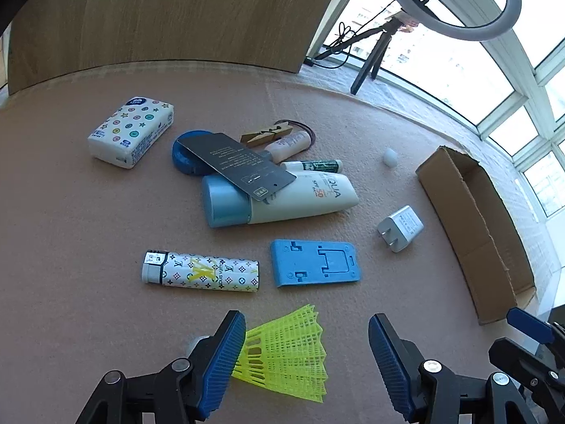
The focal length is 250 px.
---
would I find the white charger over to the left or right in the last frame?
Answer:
right
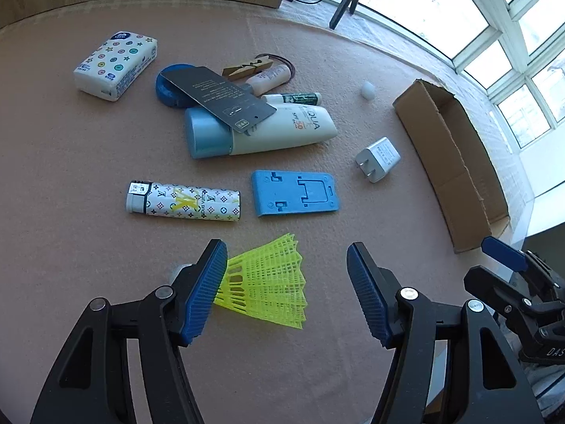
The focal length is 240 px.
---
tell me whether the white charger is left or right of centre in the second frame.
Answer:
right
